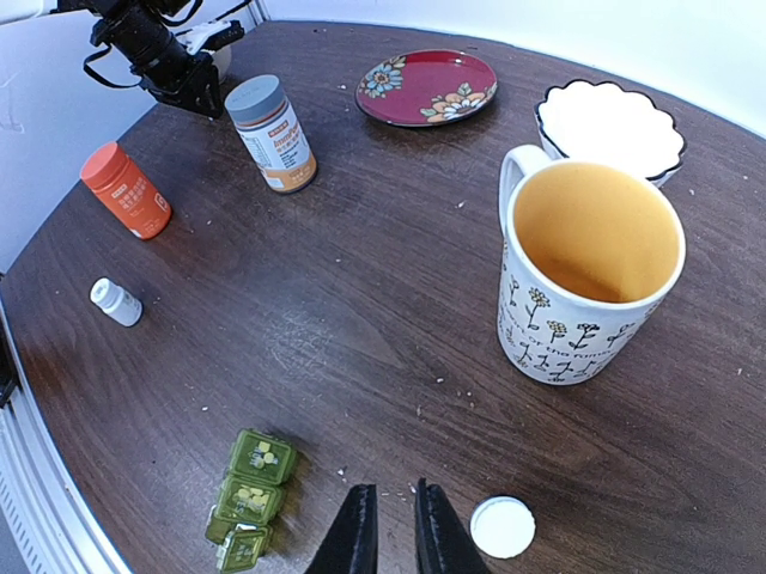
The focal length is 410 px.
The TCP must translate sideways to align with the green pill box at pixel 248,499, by 8cm to the left.
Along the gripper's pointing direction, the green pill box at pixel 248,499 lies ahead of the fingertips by 8cm.
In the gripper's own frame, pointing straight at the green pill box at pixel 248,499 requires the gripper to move down.
